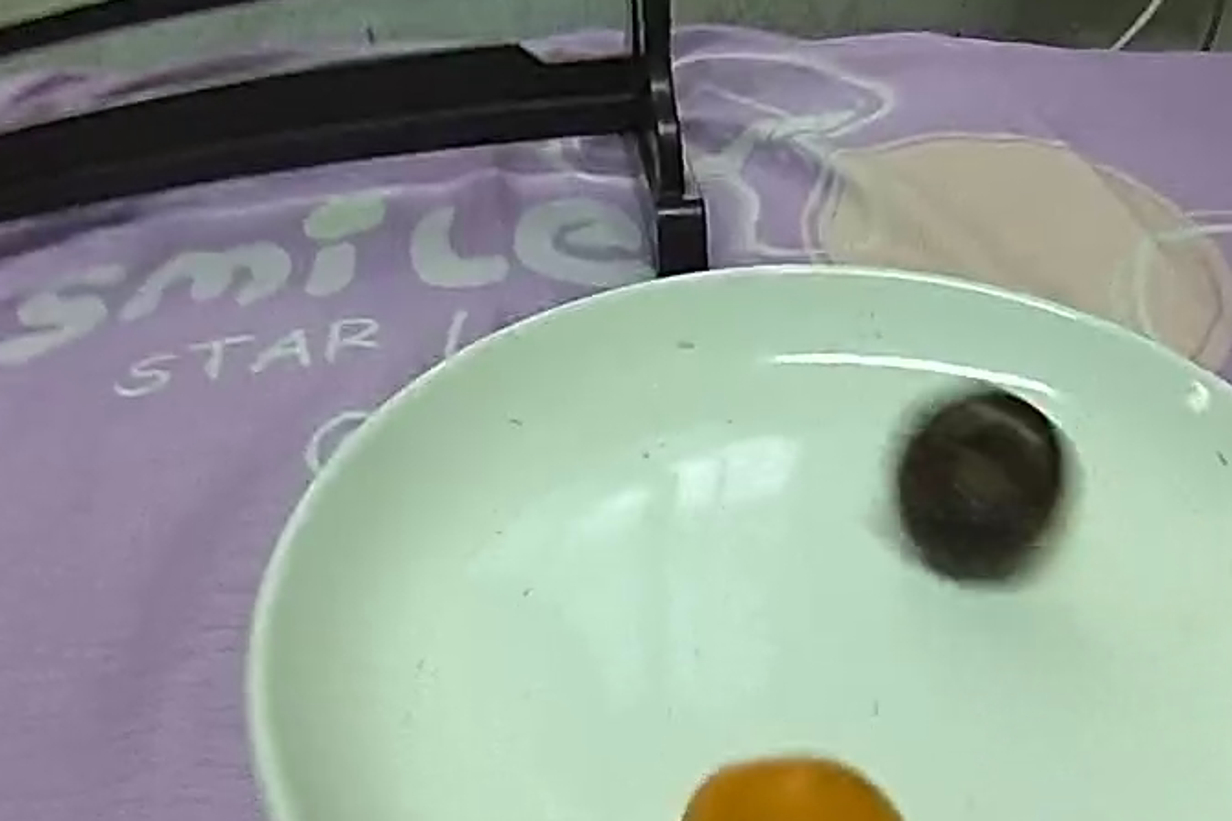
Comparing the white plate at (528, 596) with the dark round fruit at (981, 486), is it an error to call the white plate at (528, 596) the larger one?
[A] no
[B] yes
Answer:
[A]
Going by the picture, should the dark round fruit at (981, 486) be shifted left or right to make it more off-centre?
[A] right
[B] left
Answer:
[A]
